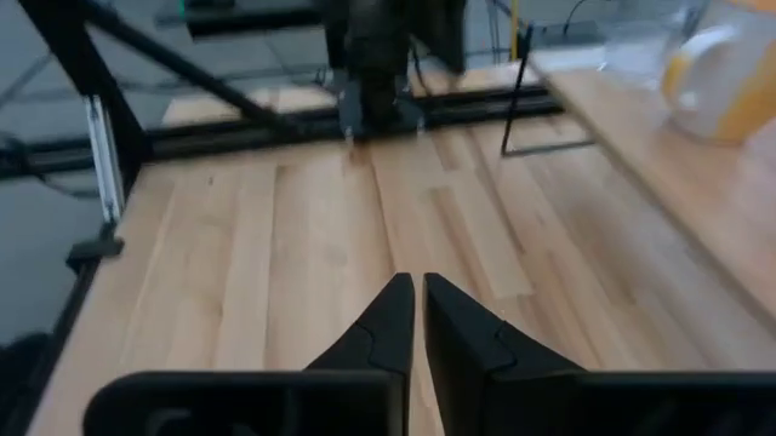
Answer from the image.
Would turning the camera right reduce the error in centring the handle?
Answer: Yes
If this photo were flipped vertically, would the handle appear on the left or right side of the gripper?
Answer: Right
